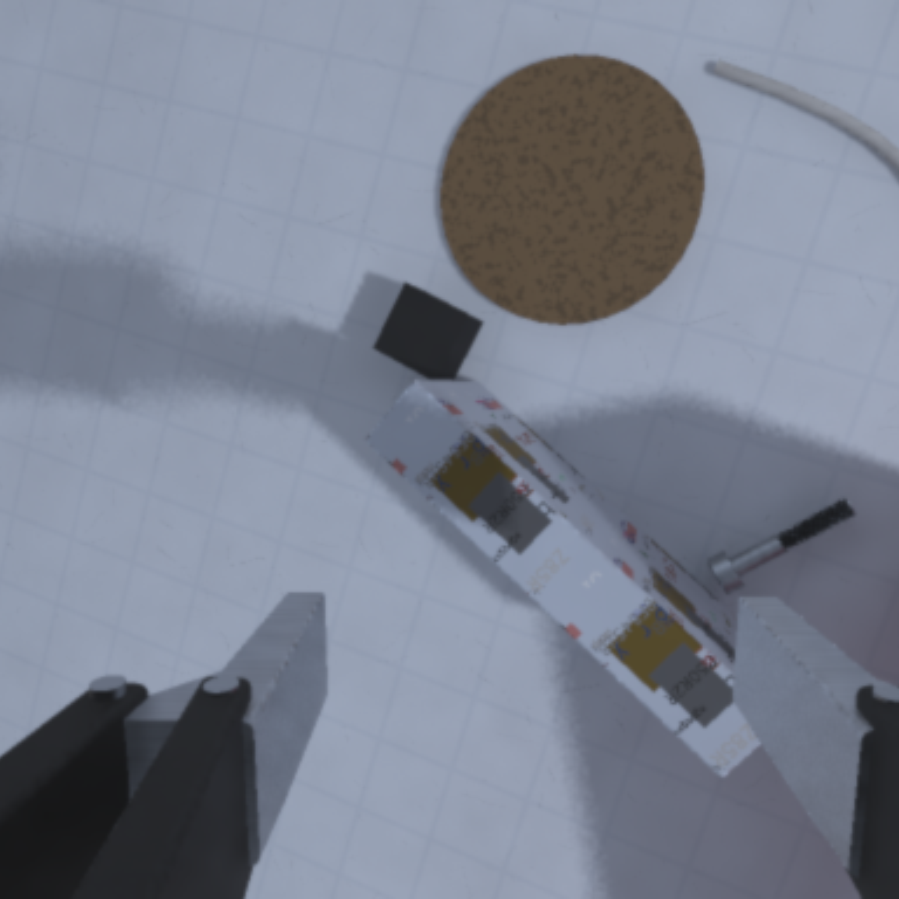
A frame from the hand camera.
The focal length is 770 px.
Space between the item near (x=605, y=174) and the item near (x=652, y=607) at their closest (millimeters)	31
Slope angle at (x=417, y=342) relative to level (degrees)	0
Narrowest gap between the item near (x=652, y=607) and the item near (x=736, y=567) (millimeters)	5
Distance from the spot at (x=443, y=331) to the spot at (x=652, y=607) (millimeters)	129
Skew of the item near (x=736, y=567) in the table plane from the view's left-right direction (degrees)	33
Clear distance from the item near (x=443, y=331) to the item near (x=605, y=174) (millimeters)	8
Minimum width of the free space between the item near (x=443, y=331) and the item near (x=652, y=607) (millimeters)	8
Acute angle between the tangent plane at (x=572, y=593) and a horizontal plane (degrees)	0
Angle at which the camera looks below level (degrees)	75
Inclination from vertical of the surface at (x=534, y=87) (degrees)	90
